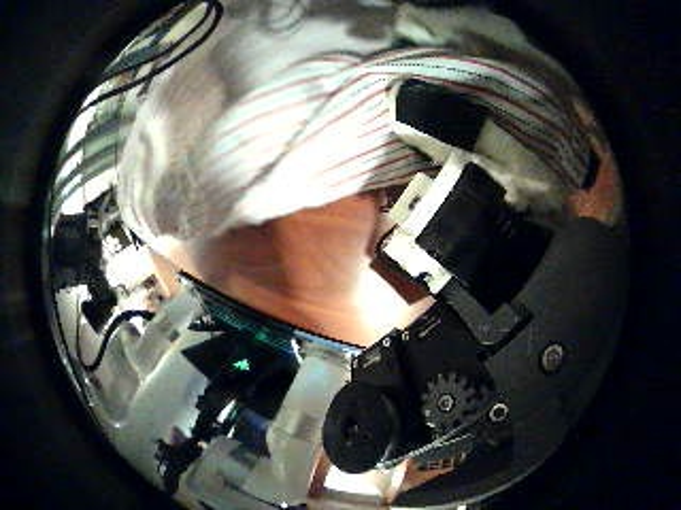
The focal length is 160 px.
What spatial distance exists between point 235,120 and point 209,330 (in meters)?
0.628

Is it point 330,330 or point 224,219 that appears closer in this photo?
point 224,219

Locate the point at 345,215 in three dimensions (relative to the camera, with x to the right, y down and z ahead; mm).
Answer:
(6, -19, 85)

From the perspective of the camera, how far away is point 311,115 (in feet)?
0.213

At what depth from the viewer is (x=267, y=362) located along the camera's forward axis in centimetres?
38.0

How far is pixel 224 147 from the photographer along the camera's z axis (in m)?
0.085

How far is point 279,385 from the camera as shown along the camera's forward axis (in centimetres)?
34.7

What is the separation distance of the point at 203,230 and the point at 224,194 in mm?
63

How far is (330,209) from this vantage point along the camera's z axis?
0.086 m

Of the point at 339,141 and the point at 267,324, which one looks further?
the point at 267,324

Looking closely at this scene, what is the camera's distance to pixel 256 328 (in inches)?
13.23

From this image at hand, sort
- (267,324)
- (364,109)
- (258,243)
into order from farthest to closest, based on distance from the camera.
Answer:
(267,324), (258,243), (364,109)

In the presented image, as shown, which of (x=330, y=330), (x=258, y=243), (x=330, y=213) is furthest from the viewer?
(x=330, y=330)

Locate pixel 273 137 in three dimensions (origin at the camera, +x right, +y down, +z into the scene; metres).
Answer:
(-0.035, -0.064, 0.075)

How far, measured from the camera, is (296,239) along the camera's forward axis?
10.3cm

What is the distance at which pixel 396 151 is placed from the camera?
2.49 inches

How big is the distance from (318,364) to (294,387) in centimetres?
6.2

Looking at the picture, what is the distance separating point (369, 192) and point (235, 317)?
43.8 cm

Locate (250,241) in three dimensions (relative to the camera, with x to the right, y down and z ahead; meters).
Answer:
(-0.067, -0.008, 0.118)

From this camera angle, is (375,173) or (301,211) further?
(301,211)

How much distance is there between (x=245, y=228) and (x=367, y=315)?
0.376 feet

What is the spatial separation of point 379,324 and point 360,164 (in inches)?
4.40

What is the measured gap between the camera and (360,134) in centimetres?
6.4
